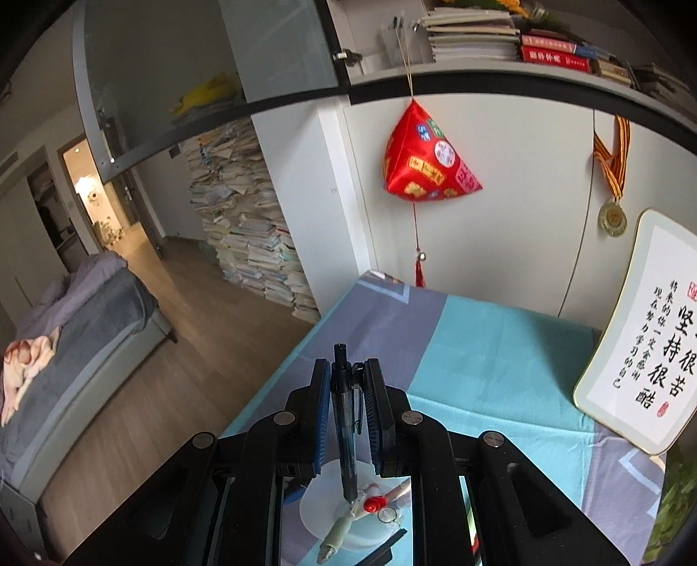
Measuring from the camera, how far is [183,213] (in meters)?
2.24

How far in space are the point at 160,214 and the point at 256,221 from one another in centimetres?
274.6

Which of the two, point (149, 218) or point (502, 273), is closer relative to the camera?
point (502, 273)

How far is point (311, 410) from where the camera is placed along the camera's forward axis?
0.08 metres

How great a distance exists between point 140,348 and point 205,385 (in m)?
0.49

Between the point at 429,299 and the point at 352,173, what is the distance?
1.226ft

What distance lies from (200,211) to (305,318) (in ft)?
2.78

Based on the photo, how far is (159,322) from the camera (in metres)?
1.16

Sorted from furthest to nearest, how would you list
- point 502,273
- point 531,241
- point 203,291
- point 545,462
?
point 203,291, point 502,273, point 531,241, point 545,462

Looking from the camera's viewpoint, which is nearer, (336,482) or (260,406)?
(336,482)

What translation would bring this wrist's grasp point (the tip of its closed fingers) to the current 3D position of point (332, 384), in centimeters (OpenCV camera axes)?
(-0.8, 0.3, -1.3)

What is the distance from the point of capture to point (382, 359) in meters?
0.35

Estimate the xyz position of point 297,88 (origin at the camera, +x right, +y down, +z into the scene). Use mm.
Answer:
(-92, -395, 387)

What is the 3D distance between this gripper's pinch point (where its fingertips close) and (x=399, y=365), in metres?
0.22

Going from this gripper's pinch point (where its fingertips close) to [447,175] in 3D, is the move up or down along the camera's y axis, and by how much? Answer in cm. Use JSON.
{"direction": "up", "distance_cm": 24.2}

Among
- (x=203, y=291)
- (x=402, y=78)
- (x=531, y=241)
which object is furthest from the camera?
(x=203, y=291)

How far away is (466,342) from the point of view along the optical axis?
13.19 inches

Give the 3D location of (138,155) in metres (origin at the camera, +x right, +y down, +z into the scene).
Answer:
(-0.275, -0.188, 0.236)

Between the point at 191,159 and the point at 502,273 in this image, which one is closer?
the point at 502,273

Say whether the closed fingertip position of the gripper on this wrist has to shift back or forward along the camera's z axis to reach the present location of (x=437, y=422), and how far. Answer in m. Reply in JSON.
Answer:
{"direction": "back", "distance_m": 0.055}

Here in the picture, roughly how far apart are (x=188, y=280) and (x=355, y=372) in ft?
7.04

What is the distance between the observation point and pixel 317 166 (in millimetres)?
570

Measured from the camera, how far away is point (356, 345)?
0.38 m

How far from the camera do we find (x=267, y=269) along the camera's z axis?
1.21m

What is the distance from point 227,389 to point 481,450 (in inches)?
44.47

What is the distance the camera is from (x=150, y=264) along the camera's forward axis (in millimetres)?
2456

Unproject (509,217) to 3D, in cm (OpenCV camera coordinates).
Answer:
(32.6, -15.8, 44.8)
